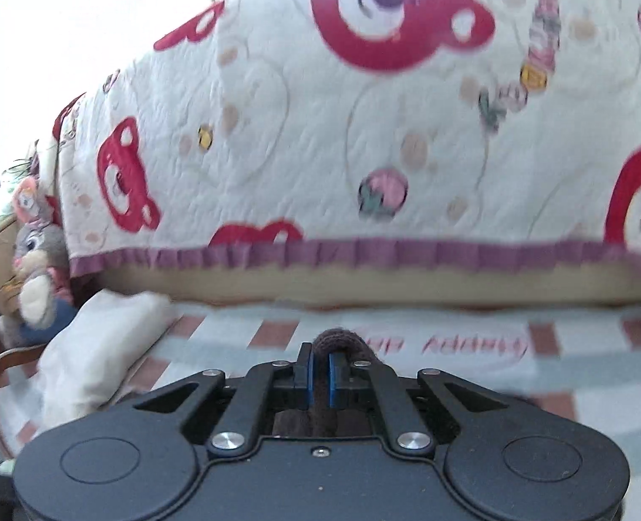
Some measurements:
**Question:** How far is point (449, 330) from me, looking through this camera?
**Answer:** 16.4 inches

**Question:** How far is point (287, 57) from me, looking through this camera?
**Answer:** 13.7 inches

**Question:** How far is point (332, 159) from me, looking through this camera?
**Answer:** 15.6 inches

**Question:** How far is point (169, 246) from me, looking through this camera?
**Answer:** 22.5 inches

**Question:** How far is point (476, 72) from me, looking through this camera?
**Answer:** 11.1 inches

